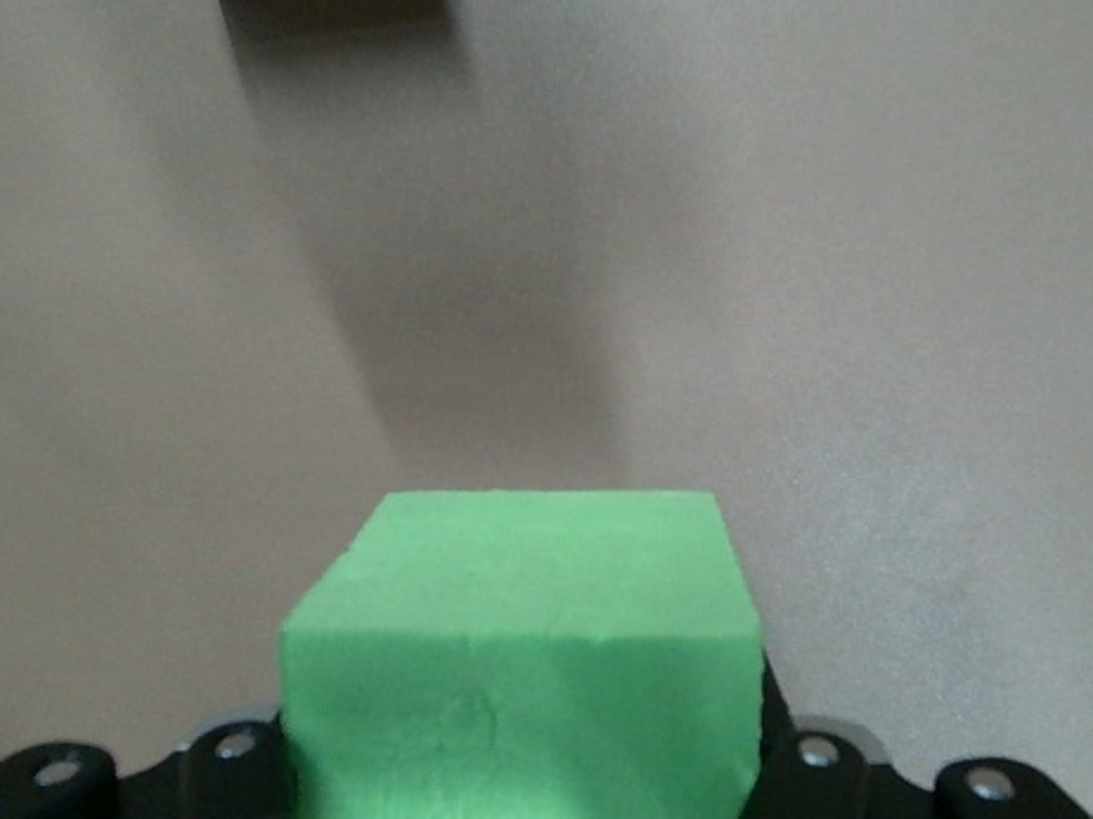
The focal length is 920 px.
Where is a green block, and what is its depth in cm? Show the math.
Position in the image: (519, 673)
Edge pixels: (285, 698), (760, 698)
Size in pixels = 760 - 285 = 475 px
Actual size: about 5.7 cm
Depth = focal length * actual size / size in pixels = 920 * 5.7 / 475 = 11.0 cm
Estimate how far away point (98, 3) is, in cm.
24.0
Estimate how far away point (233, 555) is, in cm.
26.8
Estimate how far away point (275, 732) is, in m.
0.117
